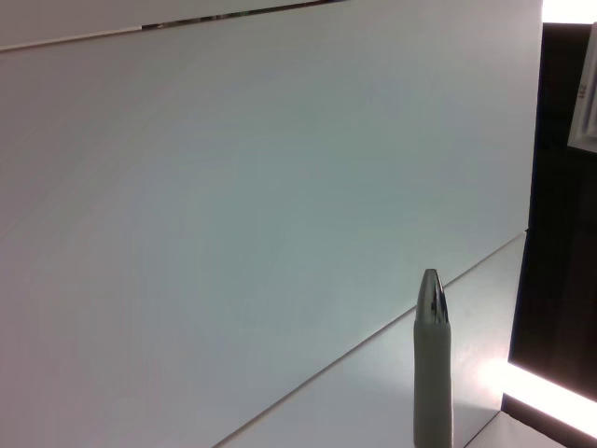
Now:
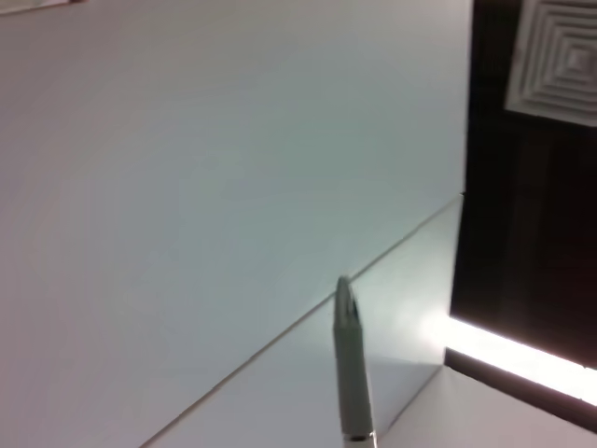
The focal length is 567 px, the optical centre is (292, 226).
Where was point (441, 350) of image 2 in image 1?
[499, 396]
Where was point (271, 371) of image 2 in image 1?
[327, 402]
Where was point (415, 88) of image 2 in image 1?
[485, 120]
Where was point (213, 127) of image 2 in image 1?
[285, 152]
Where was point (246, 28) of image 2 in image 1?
[323, 57]
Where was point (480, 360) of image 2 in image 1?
[535, 407]
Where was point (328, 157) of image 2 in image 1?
[395, 186]
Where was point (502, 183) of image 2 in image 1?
[563, 222]
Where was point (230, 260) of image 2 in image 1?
[293, 286]
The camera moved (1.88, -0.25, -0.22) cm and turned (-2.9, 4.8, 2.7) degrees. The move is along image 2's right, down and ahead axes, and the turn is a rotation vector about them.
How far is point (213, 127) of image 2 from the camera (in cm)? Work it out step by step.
In image 1: (285, 152)
Lens distortion: small
With the camera's turn undone = (285, 152) rotated by (2.9, -4.8, -2.7) degrees = (233, 124)
Parallax in x = 233 - 213 = 20 px
Pixels from centre = 233 - 292 = -59 px
Depth = (focal length * move right - pixels from centre * move ahead) / parallax = (567 * 1.88 - (-59) * (-0.22)) / 20 = (1065.96 - 12.98) / 20 = 1052.98 / 20 = 52.6 cm
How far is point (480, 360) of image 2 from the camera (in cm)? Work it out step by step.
In image 1: (535, 407)
Lens distortion: small
With the camera's turn undone = (535, 407) rotated by (2.9, -4.8, -2.7) degrees = (485, 361)
Parallax in x = 485 - 480 = 5 px, too small to triangulate
Depth by eye ~ 345.8 cm
